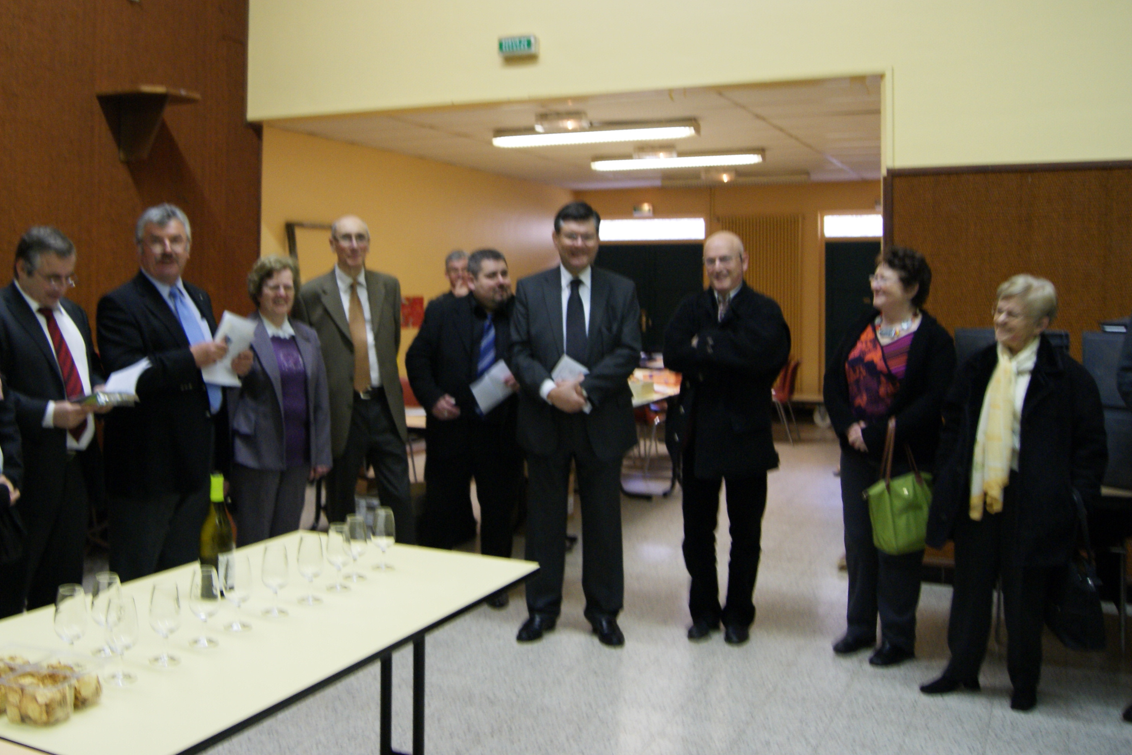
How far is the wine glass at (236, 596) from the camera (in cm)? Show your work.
Endpoints: (236, 553), (236, 632)
Actual size ≈ 17.2 cm
Size in pixels = 632 - 553 = 79 px
Focal length ≈ 1110 px
Depth = focal length · actual size / size in pixels = 1110 · 17.2 / 79 = 241.7 cm
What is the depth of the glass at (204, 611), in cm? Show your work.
Endpoints: (207, 564), (200, 649)
Actual size ≈ 17.7 cm
Size in pixels = √((207 - 200)² + (649 - 564)²) = 85 px
Depth = focal length · actual size / size in pixels = 1110 · 17.7 / 85 = 231.1 cm
